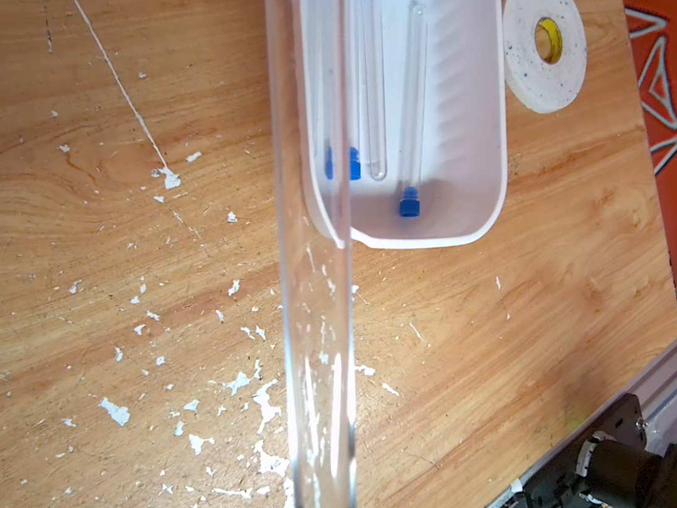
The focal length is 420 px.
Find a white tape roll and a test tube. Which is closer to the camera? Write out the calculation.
White tape roll: at (538, 2), depth ≈ 40.1 cm
Test tube: at (415, 57), depth ≈ 34.3 cm
Depths: 34.3 < 40.1
Answer: test tube
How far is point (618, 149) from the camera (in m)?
0.480
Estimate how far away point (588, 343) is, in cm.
46.2
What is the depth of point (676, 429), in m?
0.547
